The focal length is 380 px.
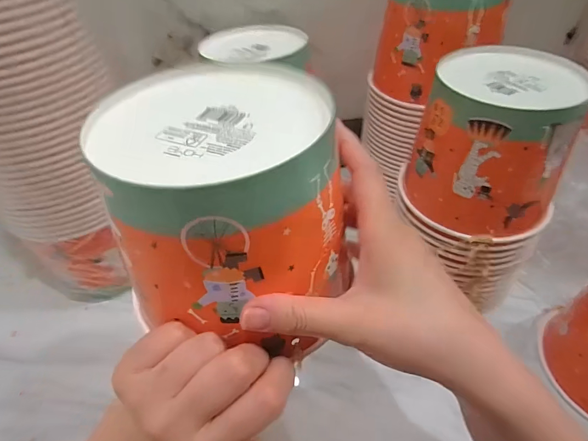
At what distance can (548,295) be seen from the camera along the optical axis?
483 mm

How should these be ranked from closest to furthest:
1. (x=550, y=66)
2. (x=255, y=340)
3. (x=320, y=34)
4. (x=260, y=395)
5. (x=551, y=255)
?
(x=260, y=395) → (x=255, y=340) → (x=550, y=66) → (x=551, y=255) → (x=320, y=34)

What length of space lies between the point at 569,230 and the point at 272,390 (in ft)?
1.465

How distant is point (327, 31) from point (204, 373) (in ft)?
1.652

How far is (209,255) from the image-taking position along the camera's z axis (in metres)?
0.180

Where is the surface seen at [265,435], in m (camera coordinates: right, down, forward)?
(-0.029, 0.219, 0.390)

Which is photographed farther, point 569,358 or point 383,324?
point 569,358

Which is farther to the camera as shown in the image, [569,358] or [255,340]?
[569,358]

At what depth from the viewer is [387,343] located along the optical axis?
196 millimetres

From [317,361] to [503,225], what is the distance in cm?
23.7

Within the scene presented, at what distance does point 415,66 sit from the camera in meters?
0.454

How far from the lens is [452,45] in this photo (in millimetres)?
425

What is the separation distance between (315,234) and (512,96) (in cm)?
25.6

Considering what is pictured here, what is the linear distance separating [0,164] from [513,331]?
1.875ft

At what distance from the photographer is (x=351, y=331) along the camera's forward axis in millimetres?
197

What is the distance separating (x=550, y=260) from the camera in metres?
0.478

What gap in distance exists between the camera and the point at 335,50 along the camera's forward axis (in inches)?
22.28

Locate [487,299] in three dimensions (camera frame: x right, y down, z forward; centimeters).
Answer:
(23.0, 9.4, 45.4)

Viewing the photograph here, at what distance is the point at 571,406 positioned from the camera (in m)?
0.401

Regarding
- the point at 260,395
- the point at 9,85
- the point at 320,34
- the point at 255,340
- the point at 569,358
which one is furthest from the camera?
the point at 320,34

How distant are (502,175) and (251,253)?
0.266m

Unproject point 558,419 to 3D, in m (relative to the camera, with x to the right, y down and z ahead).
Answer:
(0.142, 0.107, 0.206)

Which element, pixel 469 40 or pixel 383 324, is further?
pixel 469 40
